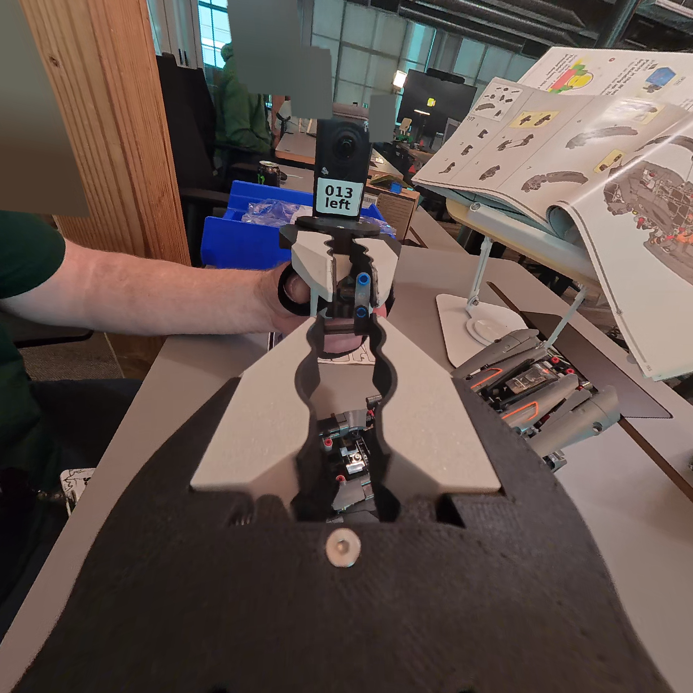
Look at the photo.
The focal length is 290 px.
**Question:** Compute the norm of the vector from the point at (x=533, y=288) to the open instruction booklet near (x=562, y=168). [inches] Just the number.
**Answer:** 15.4

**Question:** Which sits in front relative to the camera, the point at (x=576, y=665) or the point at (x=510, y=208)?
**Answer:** point at (x=576, y=665)

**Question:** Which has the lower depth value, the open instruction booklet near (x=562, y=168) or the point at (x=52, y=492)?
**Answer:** point at (x=52, y=492)

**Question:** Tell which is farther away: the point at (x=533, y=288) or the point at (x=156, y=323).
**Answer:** point at (x=533, y=288)

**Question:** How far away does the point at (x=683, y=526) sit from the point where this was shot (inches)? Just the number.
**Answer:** 11.4

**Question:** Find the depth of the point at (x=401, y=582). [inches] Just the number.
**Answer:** 1.8

